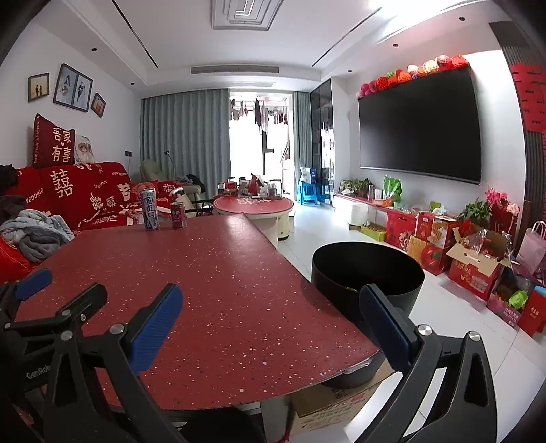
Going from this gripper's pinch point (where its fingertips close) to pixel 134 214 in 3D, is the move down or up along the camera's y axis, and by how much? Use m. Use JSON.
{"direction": "up", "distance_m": 0.118}

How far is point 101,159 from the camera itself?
6.289 feet

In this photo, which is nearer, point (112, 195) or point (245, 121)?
point (112, 195)

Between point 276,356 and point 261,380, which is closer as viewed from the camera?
point 261,380

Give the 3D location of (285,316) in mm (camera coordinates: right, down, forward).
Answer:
(21, 124, 267)

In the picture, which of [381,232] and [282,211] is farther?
[381,232]

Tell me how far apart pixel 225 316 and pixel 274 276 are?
0.432ft

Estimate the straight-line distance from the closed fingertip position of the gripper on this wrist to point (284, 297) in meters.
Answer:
0.20

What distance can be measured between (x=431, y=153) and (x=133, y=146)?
4206 mm

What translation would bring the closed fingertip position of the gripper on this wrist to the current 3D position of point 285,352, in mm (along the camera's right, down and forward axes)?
(17, 106, 75)

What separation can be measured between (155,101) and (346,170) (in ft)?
12.20

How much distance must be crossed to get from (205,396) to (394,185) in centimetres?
253.5

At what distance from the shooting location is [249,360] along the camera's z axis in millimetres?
194

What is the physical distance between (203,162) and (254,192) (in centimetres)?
201.5

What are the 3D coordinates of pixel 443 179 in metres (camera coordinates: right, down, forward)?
(1.675, -0.444, 1.473)

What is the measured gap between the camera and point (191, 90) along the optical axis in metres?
3.14

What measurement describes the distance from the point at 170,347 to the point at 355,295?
24.9 centimetres

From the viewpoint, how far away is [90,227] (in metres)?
1.05

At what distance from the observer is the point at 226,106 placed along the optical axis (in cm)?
341.6

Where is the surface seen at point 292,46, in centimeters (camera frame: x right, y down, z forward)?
(32.6, -253.9, 216.4)

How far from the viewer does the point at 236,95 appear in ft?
11.74

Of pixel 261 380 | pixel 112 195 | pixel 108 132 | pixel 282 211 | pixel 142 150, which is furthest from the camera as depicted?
pixel 142 150

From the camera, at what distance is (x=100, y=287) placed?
0.372ft

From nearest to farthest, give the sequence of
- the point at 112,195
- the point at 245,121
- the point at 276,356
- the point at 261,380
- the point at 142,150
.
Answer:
the point at 261,380
the point at 276,356
the point at 112,195
the point at 142,150
the point at 245,121

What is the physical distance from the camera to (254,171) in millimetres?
4203

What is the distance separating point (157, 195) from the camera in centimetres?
218.6

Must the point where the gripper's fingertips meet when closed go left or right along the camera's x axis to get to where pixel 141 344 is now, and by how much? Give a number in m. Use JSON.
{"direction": "left", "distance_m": 0.052}
